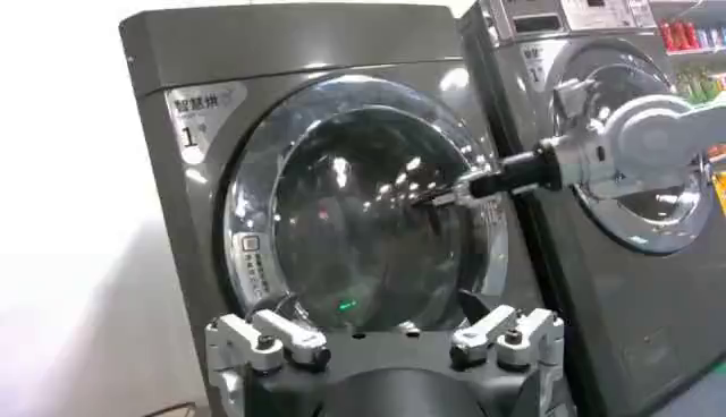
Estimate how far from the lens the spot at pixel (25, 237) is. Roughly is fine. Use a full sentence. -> As far as I can tell, the spot at pixel (25, 237) is 112 centimetres from the camera.
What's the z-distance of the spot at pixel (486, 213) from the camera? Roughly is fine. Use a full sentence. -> The spot at pixel (486, 213) lies at roughly 73 centimetres from the camera.
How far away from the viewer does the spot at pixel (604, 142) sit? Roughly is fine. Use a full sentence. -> Measured from the camera, the spot at pixel (604, 142) is 43 centimetres away.
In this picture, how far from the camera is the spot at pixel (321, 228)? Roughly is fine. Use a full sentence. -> From where the picture was taken, the spot at pixel (321, 228) is about 69 centimetres away.
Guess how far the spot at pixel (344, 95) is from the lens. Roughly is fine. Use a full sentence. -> The spot at pixel (344, 95) appears at a camera distance of 66 centimetres.
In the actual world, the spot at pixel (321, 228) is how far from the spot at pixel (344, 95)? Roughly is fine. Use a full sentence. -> Taking depth into account, the spot at pixel (321, 228) and the spot at pixel (344, 95) are 24 centimetres apart.
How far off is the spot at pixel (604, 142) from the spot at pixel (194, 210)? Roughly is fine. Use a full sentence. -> The spot at pixel (604, 142) lies at a distance from the spot at pixel (194, 210) of about 56 centimetres.
